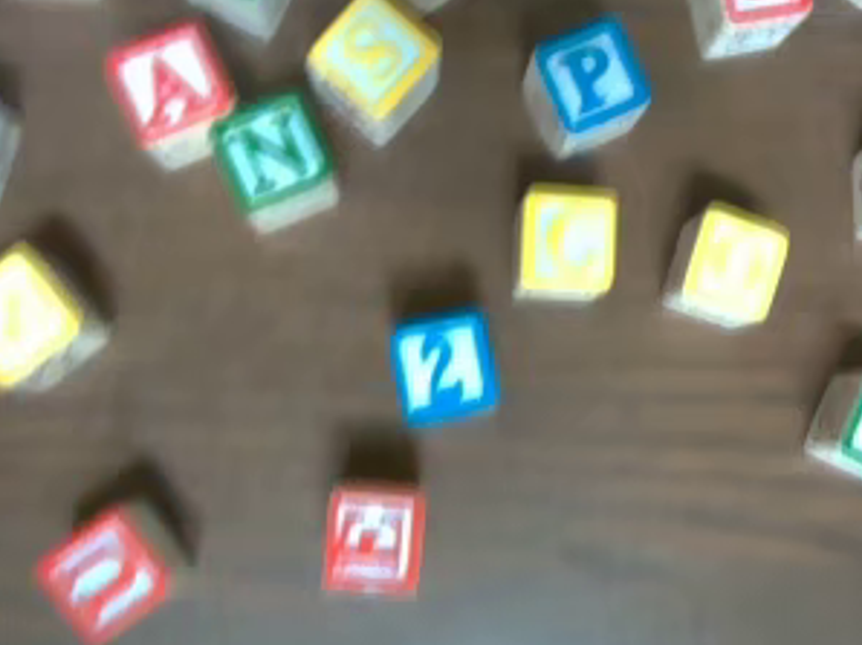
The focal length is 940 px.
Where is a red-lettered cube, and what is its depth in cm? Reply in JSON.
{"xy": [172, 88], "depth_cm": 28.2}
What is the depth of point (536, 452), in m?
0.330
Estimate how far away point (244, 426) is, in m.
0.316
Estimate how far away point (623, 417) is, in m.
0.334
